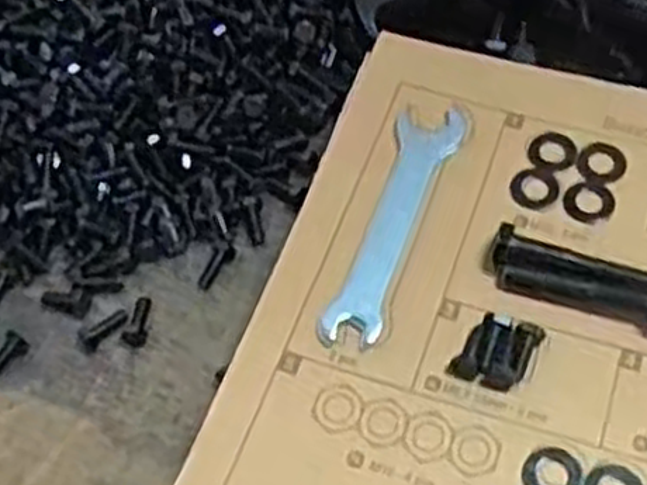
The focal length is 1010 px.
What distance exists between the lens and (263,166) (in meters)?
0.441

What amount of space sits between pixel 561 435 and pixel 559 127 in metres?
0.135

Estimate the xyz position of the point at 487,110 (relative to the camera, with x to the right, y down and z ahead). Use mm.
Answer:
(68, -55, 413)

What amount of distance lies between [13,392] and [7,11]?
0.542ft

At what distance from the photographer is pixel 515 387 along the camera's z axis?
0.342 m

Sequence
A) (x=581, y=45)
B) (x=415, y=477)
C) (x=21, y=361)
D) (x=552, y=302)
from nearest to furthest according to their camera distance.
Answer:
(x=415, y=477) < (x=552, y=302) < (x=21, y=361) < (x=581, y=45)

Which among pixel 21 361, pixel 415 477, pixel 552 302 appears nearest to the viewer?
pixel 415 477

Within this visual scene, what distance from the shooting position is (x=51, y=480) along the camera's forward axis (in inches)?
14.95

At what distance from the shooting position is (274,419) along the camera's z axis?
1.123 ft

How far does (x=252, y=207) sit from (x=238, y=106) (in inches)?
1.77

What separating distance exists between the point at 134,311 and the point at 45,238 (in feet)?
0.168

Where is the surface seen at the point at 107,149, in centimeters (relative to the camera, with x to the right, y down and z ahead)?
(-9.1, -3.9, 43.4)

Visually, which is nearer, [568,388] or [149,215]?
[568,388]

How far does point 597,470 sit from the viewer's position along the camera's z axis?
32.5cm

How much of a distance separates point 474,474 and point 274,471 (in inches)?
2.56

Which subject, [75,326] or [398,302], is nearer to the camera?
[398,302]

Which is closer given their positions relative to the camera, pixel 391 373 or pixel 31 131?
pixel 391 373

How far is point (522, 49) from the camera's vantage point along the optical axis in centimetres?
45.1

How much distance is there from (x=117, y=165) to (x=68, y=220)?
0.031 meters

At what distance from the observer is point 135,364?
40.2 cm

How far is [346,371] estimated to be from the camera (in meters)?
0.351

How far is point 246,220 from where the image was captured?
17.01 inches

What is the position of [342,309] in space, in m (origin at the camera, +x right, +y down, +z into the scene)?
(0.007, 0.024, 0.362)
